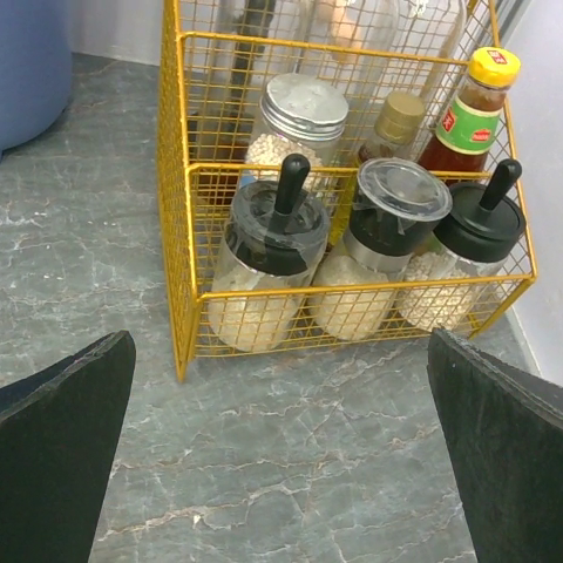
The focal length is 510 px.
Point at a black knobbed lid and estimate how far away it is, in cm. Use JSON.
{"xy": [481, 229], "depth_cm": 34.8}
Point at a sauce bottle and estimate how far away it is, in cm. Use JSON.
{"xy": [456, 149], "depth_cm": 37.5}
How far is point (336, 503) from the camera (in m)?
0.36
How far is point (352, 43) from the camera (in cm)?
36.1
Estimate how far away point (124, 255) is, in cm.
45.2
